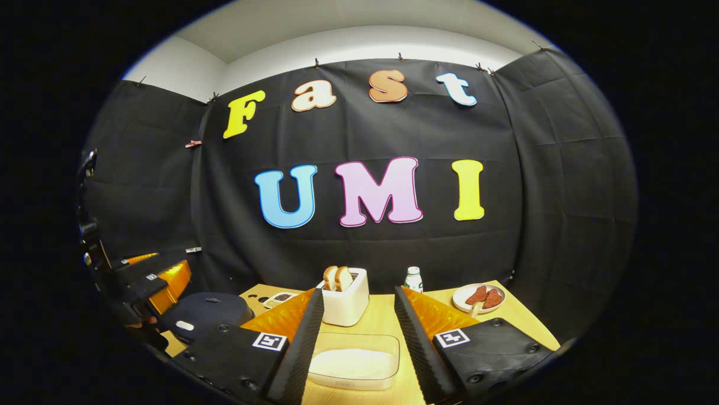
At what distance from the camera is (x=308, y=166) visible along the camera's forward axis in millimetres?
825

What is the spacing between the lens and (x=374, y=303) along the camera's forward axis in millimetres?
640

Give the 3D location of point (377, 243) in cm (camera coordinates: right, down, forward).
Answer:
(7.7, 19.9, 79.5)

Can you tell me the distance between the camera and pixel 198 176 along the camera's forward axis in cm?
74.6

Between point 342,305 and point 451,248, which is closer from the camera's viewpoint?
point 342,305

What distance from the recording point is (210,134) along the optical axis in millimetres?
775

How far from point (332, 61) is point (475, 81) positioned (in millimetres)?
925

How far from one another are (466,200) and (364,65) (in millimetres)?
1021

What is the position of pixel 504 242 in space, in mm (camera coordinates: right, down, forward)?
(740, 229, 738)

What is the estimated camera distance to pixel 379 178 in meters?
0.80

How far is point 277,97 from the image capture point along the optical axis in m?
0.84

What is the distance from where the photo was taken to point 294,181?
0.83m

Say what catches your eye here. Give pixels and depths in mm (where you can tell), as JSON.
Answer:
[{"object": "wooden table", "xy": [384, 319], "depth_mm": 524}, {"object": "small bottle", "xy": [413, 279], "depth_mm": 532}, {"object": "white toaster", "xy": [344, 289], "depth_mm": 511}, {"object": "rice cooker", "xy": [207, 312]}]

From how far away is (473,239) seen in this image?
0.76 meters

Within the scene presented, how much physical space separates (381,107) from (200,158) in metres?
1.03

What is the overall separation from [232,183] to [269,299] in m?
0.67

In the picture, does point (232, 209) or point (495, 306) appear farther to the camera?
point (232, 209)
